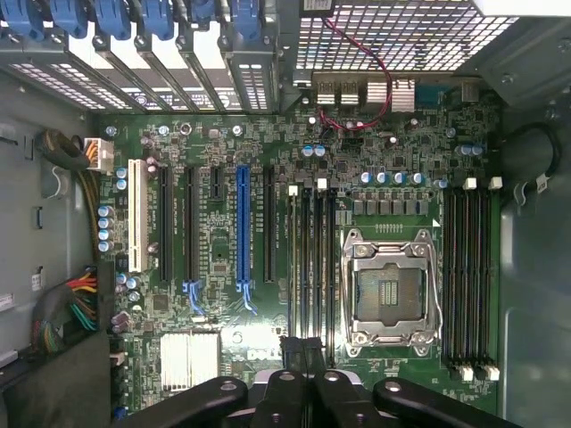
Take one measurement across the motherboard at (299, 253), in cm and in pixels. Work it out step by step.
Real span ≈ 32.0 cm
Edge pixels: (102, 253), (498, 253)
Span in pixels = 498 - 102 = 396 px
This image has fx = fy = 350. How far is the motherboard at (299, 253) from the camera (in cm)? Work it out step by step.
Distance from the camera = focal length × real span / span in pixels = 350 × 32.0 / 396 = 28.3 cm
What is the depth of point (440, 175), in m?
0.28
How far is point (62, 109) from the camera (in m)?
0.24
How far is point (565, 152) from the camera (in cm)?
22.2
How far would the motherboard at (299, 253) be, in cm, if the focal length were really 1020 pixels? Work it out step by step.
Distance from the camera = focal length × real span / span in pixels = 1020 × 32.0 / 396 = 82.4 cm
